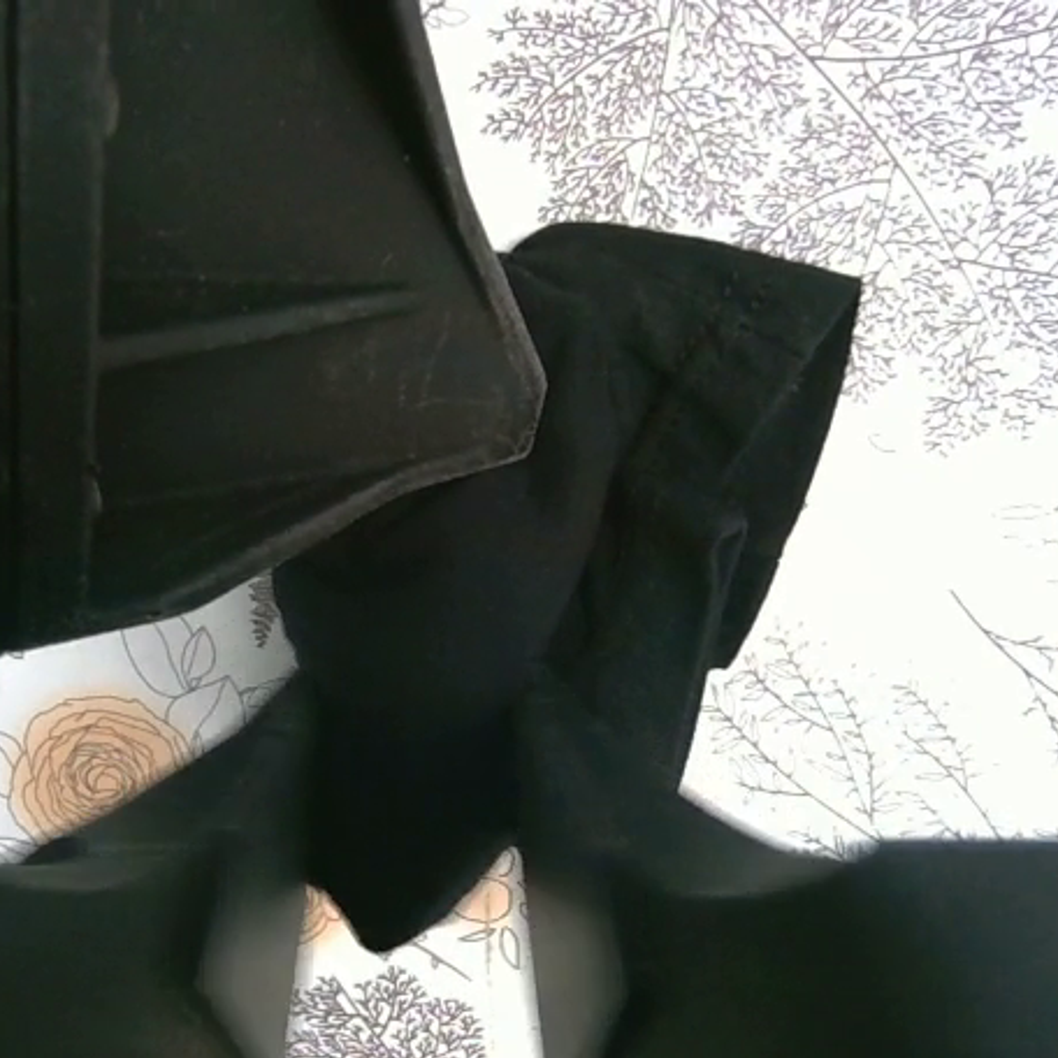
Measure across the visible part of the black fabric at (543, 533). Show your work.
Physical span ≈ 12.3 cm
Opposite edges: (357, 934), (682, 238)
Span in pixels = sqrt((682 - 357)^2 + (934 - 238)^2) = 768 px
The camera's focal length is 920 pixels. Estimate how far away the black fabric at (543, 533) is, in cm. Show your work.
Distance = focal length * physical span / span in pixels = 920 * 12.3 / 768 = 14.7 cm
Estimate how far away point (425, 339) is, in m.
0.101
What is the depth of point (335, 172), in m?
0.083
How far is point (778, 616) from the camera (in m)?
0.172
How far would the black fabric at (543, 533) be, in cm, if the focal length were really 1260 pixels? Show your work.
Distance = focal length * physical span / span in pixels = 1260 * 12.3 / 768 = 20.2 cm
